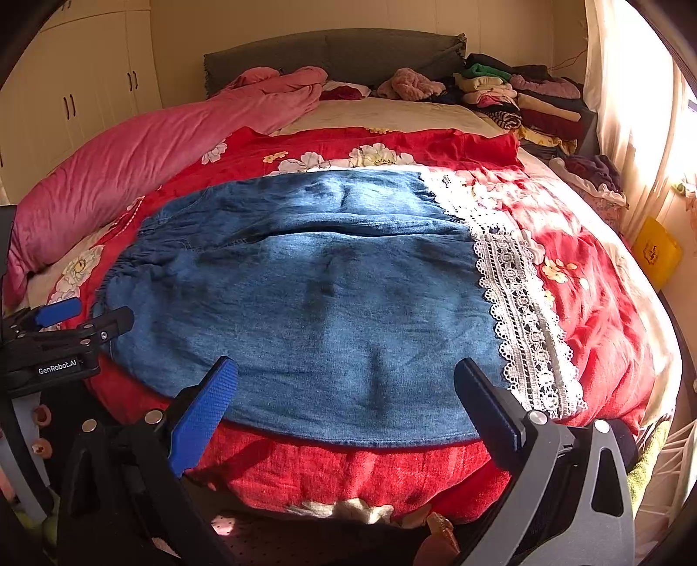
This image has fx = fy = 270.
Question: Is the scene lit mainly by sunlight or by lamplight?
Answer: Sunlight

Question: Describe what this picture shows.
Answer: A blue denim garment with white lace trim is spread out on a bed with red floral bedding, with gripper jaws in the foreground and piles of folded clothes near the headboard.

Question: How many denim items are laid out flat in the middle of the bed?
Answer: Just one

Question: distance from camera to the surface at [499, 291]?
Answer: 22.4 centimetres.

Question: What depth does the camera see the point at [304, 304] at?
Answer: 22.6 centimetres.

